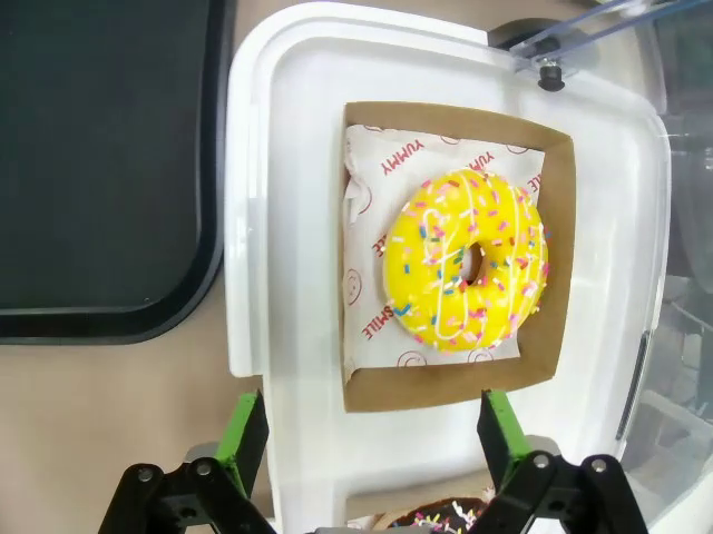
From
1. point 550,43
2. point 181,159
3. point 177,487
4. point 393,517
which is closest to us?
point 177,487

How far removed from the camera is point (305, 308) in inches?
7.75

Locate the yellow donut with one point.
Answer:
(467, 259)

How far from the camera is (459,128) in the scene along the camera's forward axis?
0.631ft

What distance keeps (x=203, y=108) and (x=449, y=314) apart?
0.156 meters

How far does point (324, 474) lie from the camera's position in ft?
0.719

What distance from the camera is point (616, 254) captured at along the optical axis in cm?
25.3

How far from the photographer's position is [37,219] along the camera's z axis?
0.543 feet

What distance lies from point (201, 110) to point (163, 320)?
0.345 ft

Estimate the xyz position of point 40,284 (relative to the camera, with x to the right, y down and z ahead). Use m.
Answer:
(-0.173, 0.005, 0.171)

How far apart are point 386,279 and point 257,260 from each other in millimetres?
59

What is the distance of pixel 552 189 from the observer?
0.674ft

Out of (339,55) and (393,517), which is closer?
(339,55)

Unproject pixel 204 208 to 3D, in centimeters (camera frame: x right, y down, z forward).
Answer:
(-7.5, -3.3, 18.6)

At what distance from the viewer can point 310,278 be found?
0.195 m

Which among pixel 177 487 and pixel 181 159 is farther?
pixel 181 159

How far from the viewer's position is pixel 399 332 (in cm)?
21.2

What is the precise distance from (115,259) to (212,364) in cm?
7.5
